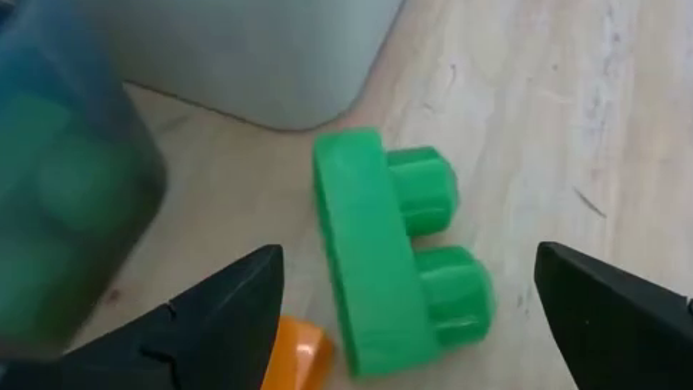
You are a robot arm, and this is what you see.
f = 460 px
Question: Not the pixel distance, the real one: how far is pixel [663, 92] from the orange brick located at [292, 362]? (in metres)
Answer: About 0.167 meters

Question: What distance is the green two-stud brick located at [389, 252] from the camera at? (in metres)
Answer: About 0.118 meters

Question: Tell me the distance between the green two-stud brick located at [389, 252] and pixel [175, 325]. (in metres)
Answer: About 0.061 meters

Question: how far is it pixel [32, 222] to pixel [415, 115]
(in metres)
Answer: About 0.124 meters

